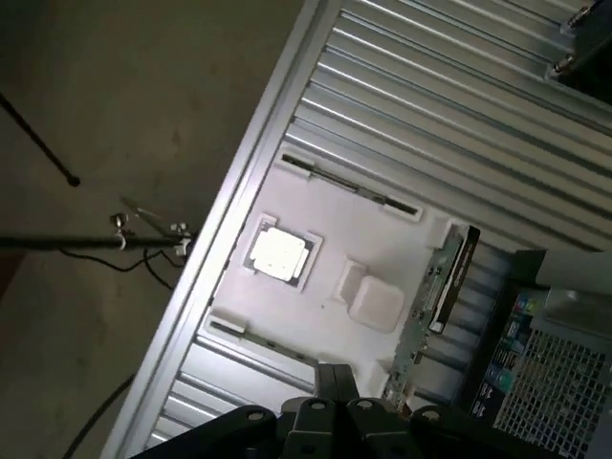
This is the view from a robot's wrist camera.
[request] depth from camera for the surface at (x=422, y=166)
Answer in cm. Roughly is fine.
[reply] 38 cm
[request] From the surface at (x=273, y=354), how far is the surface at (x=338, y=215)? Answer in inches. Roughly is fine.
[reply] 6 in
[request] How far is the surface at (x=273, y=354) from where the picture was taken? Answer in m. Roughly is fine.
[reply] 0.36 m
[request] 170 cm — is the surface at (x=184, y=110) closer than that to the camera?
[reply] Yes
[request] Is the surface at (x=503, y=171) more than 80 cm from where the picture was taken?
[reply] No
